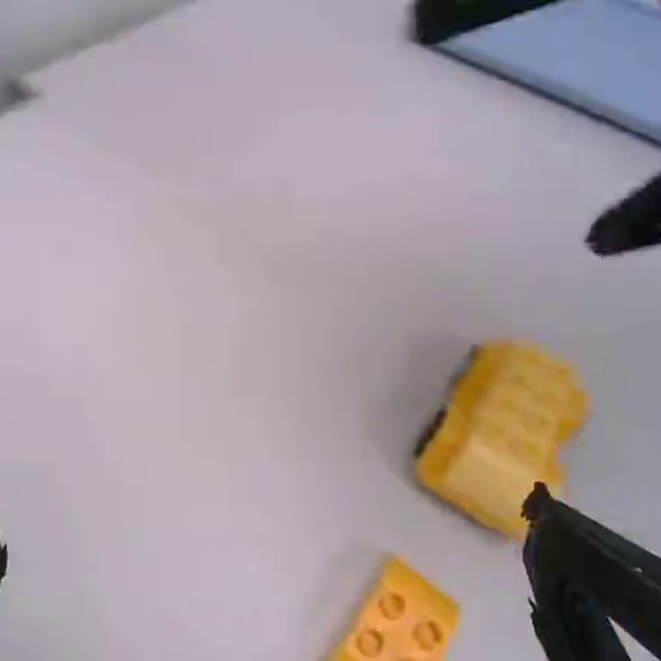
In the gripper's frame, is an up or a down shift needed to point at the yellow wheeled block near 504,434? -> down
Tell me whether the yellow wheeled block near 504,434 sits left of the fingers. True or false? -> False
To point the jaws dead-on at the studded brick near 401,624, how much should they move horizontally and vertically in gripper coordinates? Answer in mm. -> right: 52, down: 113
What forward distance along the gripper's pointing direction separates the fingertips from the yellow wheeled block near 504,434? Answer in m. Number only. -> 0.121
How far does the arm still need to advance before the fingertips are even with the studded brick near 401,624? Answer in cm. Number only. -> 6.2
